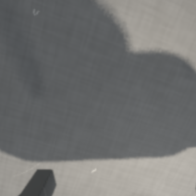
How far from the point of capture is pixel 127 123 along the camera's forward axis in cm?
16.8

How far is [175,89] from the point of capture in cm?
15.5

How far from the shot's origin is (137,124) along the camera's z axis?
6.58 inches

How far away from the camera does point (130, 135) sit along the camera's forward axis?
0.561 feet
